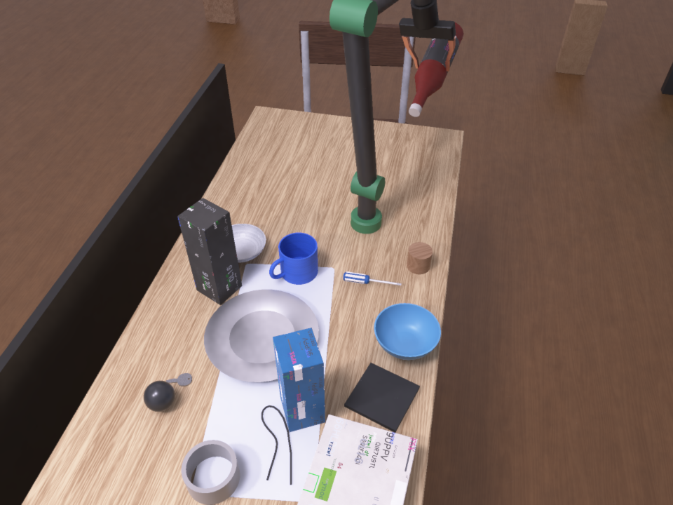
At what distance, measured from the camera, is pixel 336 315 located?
124.9 cm

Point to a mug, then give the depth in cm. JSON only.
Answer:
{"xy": [296, 267], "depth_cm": 126.8}

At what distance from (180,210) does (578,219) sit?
181.9cm

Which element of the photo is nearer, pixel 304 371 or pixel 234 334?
pixel 304 371

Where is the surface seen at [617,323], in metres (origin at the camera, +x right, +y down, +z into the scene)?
(1.066, 0.269, 2.196)

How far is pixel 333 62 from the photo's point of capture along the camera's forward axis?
7.128 ft

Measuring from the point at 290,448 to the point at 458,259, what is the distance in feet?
5.093

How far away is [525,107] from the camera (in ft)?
10.712

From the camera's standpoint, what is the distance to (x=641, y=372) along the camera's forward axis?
6.713 feet

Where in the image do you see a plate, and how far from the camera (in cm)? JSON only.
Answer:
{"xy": [253, 332], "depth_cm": 121.0}

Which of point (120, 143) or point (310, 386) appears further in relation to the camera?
point (120, 143)

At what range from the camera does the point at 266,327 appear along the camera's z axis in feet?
4.001

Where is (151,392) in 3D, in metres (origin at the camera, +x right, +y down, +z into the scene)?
(-0.337, 0.254, 1.054)

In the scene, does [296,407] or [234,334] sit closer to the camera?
[296,407]

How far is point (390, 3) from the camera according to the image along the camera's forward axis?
1.091 metres

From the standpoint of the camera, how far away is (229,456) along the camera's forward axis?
0.998 m

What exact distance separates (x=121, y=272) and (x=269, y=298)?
0.370 m

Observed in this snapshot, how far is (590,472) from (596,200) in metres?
1.360

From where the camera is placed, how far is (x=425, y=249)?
1319 mm
